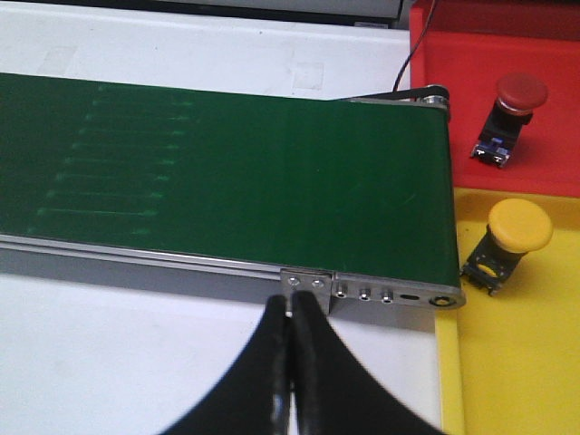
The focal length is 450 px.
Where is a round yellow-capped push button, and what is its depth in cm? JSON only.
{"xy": [520, 226], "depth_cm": 28.4}
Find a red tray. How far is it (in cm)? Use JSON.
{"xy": [459, 59], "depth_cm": 48.3}
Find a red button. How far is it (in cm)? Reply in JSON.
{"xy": [522, 91], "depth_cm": 34.6}
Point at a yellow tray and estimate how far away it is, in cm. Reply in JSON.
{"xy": [510, 344], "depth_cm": 31.9}
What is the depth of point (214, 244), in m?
0.290
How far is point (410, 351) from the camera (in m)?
0.321
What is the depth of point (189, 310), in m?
0.343
